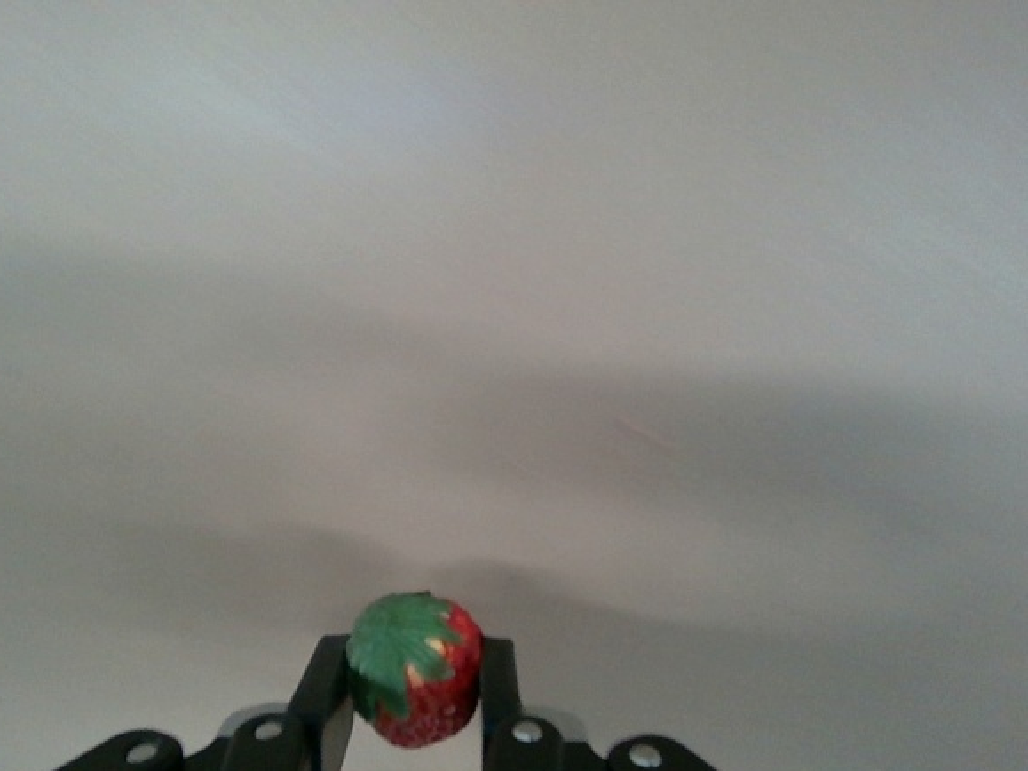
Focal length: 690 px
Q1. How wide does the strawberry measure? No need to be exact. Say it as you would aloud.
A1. One inch.

